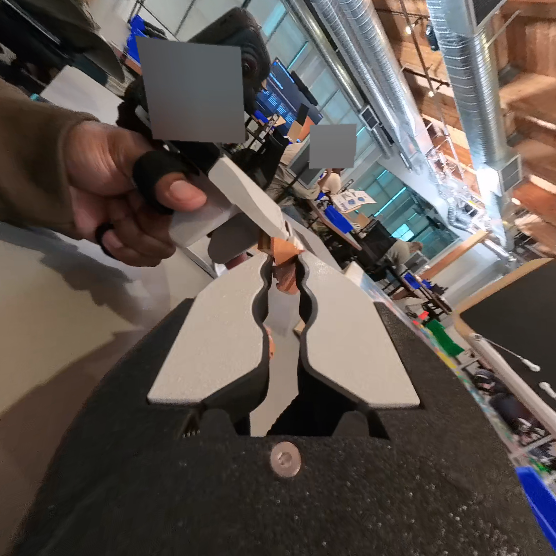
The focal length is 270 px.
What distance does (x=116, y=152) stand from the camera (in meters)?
0.163

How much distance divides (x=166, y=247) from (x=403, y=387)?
18.2cm

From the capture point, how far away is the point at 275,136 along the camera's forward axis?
90.80 inches

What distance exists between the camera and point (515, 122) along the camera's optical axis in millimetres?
3865

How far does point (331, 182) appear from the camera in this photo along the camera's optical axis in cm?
303.5

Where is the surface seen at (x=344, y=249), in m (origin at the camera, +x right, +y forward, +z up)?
(1.100, 4.375, 0.482)

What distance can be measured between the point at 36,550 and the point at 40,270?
19.6 cm

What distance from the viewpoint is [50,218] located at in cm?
18.1

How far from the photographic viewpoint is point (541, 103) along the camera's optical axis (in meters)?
2.899

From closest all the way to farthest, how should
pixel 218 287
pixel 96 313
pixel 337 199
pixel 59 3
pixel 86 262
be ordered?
pixel 218 287 < pixel 96 313 < pixel 86 262 < pixel 59 3 < pixel 337 199

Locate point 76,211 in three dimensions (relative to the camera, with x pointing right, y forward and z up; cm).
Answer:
(-13.7, 18.6, 4.6)

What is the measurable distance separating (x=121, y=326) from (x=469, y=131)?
4502 mm

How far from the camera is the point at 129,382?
0.223 ft

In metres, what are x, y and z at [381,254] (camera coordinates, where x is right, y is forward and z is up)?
(1.555, 3.956, 0.367)

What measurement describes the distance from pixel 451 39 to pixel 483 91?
0.680 m

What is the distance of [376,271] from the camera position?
4143 millimetres

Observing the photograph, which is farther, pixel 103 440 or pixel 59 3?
pixel 59 3

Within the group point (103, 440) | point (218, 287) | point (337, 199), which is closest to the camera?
point (103, 440)

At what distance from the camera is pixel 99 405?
63mm

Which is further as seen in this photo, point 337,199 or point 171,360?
point 337,199

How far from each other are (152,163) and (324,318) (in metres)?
0.128

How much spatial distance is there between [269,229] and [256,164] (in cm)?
278.6
